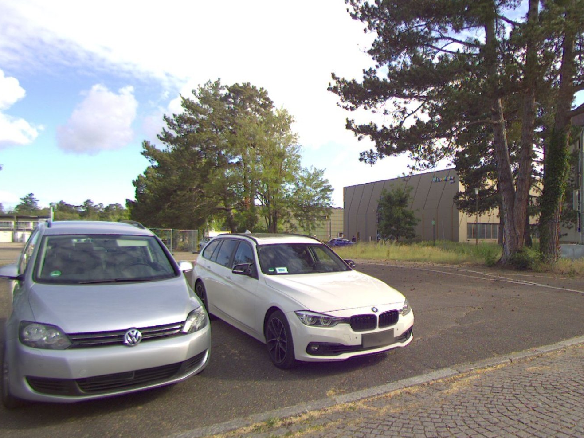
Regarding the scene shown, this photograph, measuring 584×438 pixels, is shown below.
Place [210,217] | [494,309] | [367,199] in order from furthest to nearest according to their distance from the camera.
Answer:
[367,199], [210,217], [494,309]

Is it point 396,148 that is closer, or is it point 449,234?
point 396,148

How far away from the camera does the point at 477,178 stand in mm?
40548

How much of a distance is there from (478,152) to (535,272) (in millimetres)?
30304

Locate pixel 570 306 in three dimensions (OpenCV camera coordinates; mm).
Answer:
(5662, 1707, 8237)

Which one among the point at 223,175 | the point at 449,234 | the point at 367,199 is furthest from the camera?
the point at 367,199

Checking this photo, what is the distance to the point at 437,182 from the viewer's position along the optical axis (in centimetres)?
5785

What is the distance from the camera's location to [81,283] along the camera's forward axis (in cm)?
436

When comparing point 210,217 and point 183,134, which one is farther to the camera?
point 210,217

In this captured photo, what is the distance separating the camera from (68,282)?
14.4 feet

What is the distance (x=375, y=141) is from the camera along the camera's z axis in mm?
17651

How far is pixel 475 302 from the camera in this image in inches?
344

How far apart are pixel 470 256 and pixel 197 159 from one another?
1581 inches

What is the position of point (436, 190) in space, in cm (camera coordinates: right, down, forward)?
(1970, -381, 5781)

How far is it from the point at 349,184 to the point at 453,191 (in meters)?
31.7

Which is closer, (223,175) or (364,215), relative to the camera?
(223,175)

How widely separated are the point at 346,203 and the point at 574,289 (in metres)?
67.4

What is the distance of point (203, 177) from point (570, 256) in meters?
39.4

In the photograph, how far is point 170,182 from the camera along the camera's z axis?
4487 centimetres

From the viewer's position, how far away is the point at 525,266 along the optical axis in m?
15.6

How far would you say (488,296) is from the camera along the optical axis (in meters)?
9.33

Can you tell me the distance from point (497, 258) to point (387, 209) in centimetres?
2898

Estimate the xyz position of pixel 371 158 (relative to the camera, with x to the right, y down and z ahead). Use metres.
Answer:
(3.61, -2.63, 19.41)
